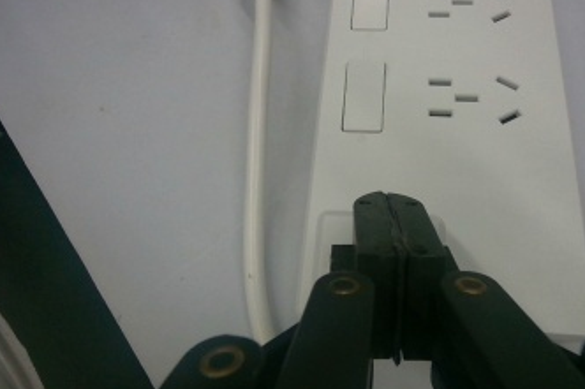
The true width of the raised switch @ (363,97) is 13 mm.
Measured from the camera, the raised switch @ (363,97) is 133 mm away.
